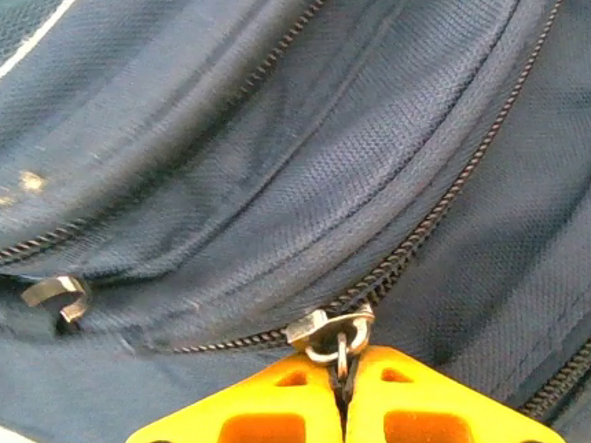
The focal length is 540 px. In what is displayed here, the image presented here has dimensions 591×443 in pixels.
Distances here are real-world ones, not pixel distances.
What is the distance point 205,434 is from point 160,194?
0.136 ft

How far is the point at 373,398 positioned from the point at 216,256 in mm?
34

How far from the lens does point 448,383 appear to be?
0.078 metres

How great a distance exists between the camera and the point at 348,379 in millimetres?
82

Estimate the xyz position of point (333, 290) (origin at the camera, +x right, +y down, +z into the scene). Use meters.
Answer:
(0.006, 0.011, 0.088)

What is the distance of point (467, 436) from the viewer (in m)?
0.067

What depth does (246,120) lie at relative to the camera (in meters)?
0.092

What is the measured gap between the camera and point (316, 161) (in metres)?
0.087

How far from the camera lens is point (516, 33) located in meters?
0.082

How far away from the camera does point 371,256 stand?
0.286 ft

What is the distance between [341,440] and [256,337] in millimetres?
33

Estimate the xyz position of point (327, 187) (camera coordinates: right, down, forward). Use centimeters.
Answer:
(0.5, -0.5, 8.5)

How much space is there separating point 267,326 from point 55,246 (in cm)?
3.8

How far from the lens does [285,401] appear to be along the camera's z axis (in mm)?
75

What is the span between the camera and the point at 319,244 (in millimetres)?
84

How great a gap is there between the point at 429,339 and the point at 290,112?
0.052m

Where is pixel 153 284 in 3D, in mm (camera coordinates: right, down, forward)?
(-24, 11, 96)

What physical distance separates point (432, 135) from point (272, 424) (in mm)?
48
